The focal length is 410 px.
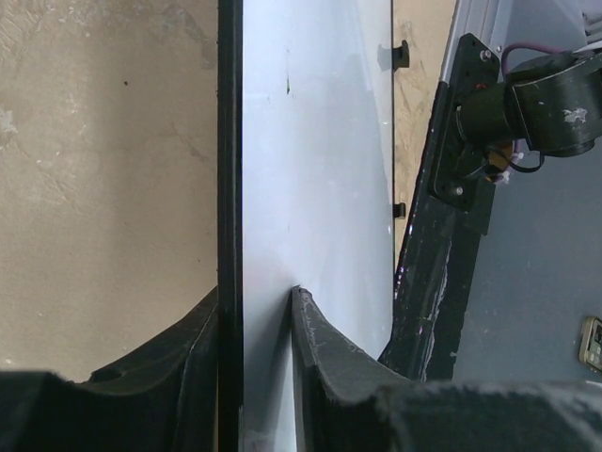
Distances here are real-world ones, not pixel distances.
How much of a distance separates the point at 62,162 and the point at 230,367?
0.700ft

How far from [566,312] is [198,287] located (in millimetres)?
557

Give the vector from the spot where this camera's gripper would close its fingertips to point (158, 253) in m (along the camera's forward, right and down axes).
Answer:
(0.140, -0.089, -0.005)

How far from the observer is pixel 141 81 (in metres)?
0.28

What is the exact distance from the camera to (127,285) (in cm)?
27.5

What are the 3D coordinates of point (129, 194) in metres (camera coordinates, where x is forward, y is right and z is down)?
(0.277, -0.120, -0.022)

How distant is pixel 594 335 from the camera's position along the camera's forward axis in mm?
633

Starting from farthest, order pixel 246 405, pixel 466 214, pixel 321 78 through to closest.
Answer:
pixel 466 214 → pixel 321 78 → pixel 246 405

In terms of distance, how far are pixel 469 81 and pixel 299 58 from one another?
0.39 meters

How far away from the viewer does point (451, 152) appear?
0.45 meters

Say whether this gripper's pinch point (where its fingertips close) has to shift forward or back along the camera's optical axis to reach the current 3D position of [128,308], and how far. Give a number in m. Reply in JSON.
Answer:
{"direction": "forward", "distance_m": 0.128}

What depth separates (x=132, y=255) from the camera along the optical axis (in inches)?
10.92

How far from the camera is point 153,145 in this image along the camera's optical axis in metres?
0.29

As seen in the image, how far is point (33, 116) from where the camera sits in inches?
9.67

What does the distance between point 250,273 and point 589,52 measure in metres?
0.39

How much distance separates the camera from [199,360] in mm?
86

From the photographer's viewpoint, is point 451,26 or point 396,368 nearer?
point 396,368

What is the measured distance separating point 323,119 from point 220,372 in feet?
0.37

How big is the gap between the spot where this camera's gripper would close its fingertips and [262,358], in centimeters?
2.9

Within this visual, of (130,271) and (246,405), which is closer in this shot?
(246,405)

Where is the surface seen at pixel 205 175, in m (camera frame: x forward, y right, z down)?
(0.309, -0.074, -0.039)

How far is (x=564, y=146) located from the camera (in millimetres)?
365

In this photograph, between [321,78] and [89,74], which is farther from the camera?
[89,74]

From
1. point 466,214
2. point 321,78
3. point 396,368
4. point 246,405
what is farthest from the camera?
point 466,214

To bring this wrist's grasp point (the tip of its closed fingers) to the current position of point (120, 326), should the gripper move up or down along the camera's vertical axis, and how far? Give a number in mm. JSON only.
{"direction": "down", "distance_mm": 44}

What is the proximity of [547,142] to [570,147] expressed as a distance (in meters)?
0.02

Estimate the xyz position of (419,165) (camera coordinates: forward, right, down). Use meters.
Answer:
(0.443, 0.128, -0.065)
